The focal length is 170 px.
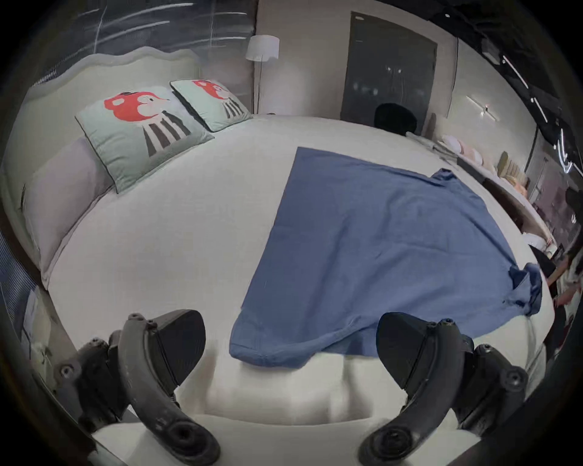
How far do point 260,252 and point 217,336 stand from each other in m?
0.104

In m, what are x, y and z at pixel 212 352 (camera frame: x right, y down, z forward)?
(-0.070, 0.106, 0.118)

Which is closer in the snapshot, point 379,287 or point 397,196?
point 379,287

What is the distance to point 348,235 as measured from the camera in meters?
0.217

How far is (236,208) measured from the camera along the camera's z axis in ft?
0.834

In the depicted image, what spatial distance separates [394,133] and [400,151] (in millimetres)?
1312

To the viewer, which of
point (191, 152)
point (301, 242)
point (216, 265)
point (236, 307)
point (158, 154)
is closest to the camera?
point (236, 307)

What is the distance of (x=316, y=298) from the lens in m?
0.158

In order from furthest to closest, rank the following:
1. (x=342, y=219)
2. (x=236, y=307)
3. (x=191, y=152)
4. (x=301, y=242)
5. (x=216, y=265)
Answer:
1. (x=191, y=152)
2. (x=342, y=219)
3. (x=301, y=242)
4. (x=216, y=265)
5. (x=236, y=307)

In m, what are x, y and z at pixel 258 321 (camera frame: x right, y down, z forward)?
(-0.030, 0.080, 0.140)

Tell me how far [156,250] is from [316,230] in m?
0.221

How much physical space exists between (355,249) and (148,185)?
1.515 feet

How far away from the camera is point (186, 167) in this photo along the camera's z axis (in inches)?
14.69

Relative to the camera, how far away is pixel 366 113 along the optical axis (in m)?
2.107

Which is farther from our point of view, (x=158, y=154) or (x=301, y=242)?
(x=158, y=154)

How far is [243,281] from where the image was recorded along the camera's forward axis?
0.171 meters

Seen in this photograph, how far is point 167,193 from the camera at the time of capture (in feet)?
0.945

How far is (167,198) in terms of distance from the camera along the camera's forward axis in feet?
0.902

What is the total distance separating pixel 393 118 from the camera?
4.617 feet

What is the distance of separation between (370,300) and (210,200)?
276 mm

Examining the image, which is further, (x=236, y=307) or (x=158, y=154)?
(x=158, y=154)

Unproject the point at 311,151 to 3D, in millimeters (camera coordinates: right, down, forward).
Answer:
(53, -217, 429)

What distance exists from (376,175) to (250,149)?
0.343 metres
